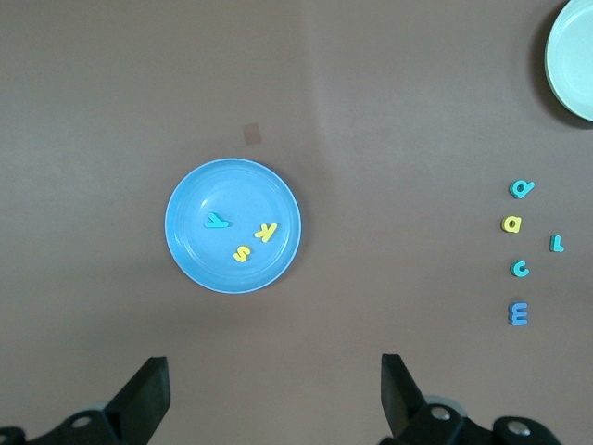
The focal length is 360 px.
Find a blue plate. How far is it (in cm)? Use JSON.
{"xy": [219, 208], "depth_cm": 53.7}
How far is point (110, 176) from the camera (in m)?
0.536
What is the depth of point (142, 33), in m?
0.514
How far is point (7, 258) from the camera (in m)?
0.547
